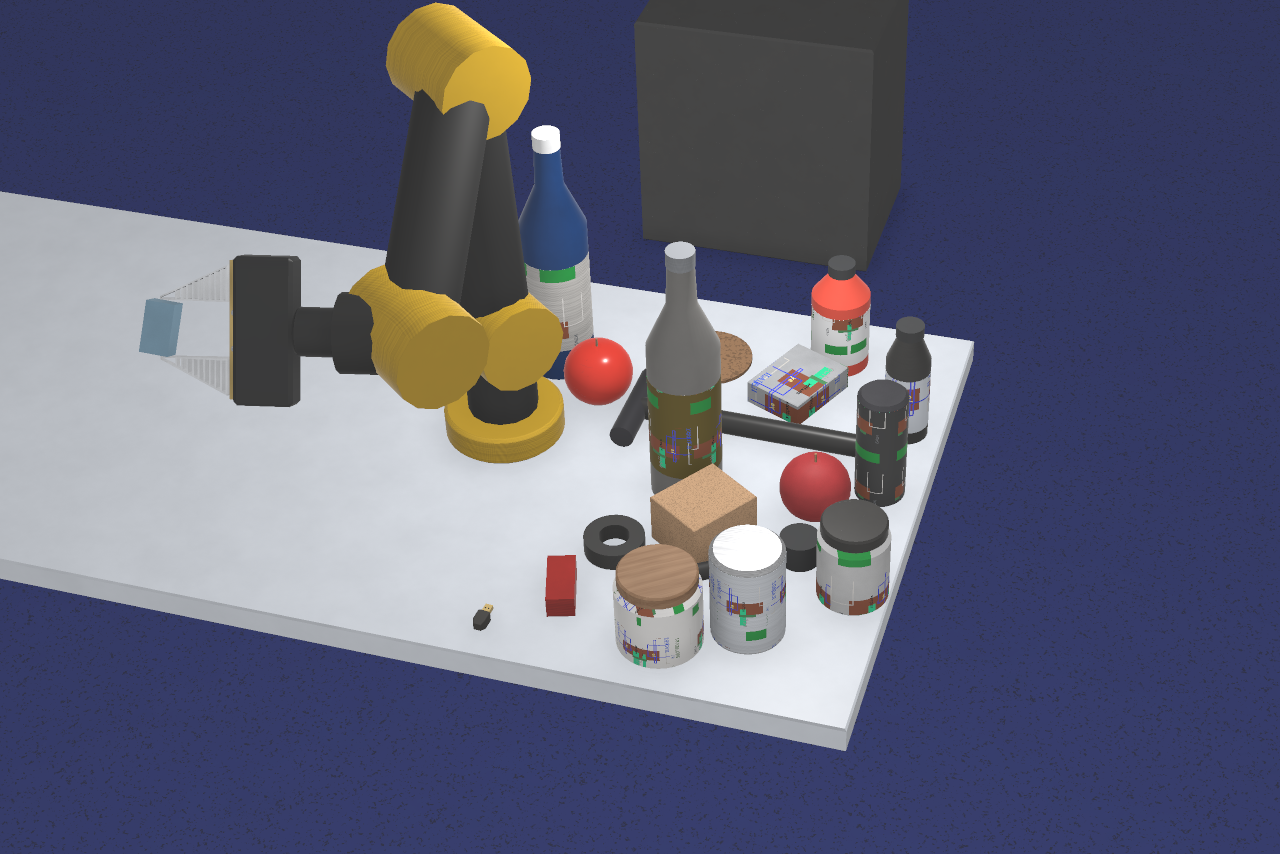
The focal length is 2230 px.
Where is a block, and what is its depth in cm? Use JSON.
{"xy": [160, 327], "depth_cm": 210.3}
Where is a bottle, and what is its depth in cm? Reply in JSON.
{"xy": [841, 315], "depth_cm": 245.1}
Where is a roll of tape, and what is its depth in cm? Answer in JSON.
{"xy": [611, 531], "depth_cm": 230.1}
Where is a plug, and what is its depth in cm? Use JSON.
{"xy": [482, 617], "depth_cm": 220.5}
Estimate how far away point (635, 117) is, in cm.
446.4
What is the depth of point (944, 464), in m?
3.60
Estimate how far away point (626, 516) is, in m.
2.31
